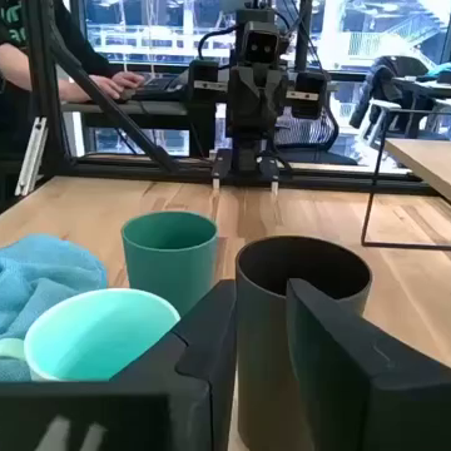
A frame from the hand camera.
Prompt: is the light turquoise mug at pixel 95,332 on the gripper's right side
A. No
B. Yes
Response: A

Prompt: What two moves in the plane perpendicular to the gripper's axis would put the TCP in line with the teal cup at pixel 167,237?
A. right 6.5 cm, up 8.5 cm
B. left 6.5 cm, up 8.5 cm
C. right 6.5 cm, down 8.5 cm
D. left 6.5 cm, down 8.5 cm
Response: D

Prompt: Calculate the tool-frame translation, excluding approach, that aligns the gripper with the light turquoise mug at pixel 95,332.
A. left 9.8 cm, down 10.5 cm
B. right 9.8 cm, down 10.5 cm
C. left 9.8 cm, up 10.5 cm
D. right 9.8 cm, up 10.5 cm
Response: A

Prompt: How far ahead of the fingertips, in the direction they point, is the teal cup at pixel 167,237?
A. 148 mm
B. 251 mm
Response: B

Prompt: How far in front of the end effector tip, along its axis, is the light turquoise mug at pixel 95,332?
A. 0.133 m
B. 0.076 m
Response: A

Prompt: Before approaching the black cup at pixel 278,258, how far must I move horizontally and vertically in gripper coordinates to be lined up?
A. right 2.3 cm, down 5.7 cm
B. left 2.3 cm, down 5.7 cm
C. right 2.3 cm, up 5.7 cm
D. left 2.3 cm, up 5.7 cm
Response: A

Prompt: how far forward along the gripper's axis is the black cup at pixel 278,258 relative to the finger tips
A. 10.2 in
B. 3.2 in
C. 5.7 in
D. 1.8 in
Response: C

